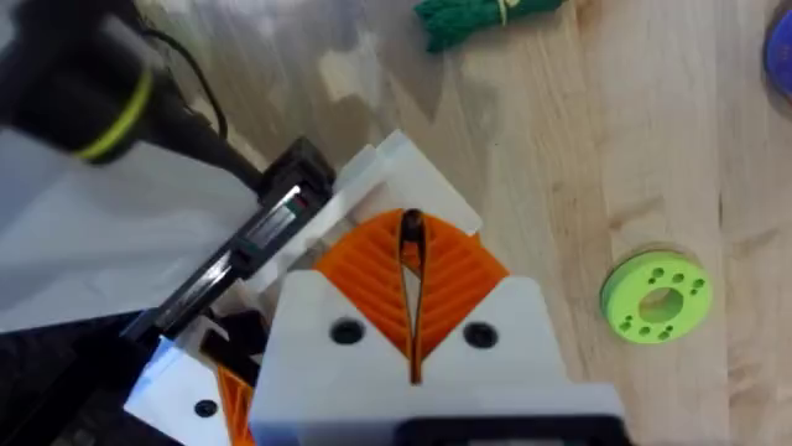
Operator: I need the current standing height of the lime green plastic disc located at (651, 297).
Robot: I'd say 0.8 in.
